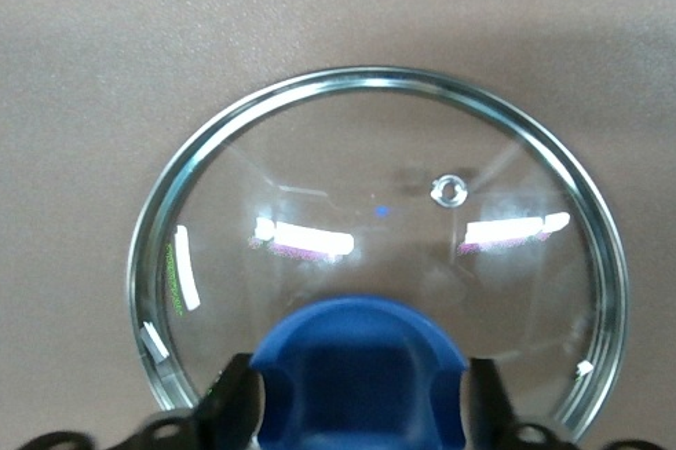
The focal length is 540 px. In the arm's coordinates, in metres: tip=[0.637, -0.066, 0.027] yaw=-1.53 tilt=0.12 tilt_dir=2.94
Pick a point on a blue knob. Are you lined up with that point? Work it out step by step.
Blue knob: pixel (357, 413)
Going straight down, the gripper lands at: (363, 401)
Offset right in the image ≈ 0.000 m
Offset up in the image ≈ 0.010 m, after correcting for the viewing angle (in raw pixels, the point is below the landing spot)
Image right, in the arm's axes = (cos(yaw), sin(yaw)) = (cos(-1.53), sin(-1.53)) = (0.041, -0.999)
Image up, in the arm's axes = (-sin(yaw), cos(yaw)) = (0.999, 0.041)
Move = offset right × image right + offset up × image up = 0.000 × (0.041, -0.999) + 0.010 × (0.999, 0.041) = (0.010, 0.000) m
Target = tip + move = (0.637, -0.066) + (0.010, 0.000) = (0.647, -0.066) m
Length of the move = √(0.010² + 0.000²) = 0.010 m
Lined up (within 0.02 m)? 0.010 < 0.02, so yes
